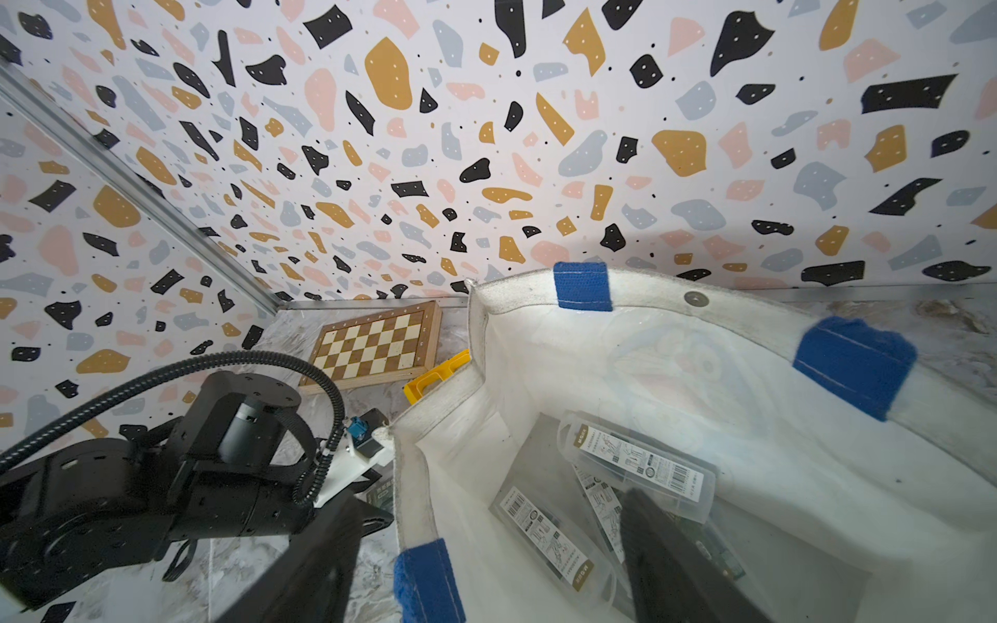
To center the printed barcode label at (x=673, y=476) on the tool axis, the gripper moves 15.8 cm to the right and 17.1 cm down.
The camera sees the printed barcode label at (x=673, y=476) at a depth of 30.5 cm.
